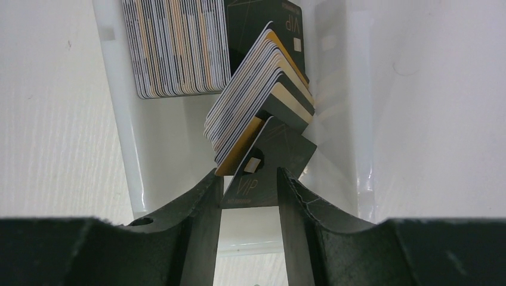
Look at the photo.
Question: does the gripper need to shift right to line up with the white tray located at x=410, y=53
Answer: Yes

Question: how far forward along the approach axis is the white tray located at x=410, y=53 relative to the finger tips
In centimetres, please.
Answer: The fingertips would draw even with the white tray located at x=410, y=53 after a forward move of 8.5 cm.

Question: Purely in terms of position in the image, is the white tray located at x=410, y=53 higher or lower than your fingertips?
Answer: In the image, the white tray located at x=410, y=53 appears higher than the fingertips.

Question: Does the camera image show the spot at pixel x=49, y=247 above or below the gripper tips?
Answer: In the camera image, the spot at pixel x=49, y=247 is below the gripper tips.

